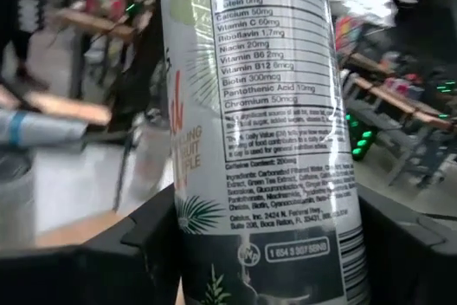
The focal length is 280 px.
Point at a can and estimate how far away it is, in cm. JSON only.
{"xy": [270, 223], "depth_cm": 6.5}
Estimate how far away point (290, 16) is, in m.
0.073
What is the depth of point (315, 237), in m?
0.066
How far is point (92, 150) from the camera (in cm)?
60.6
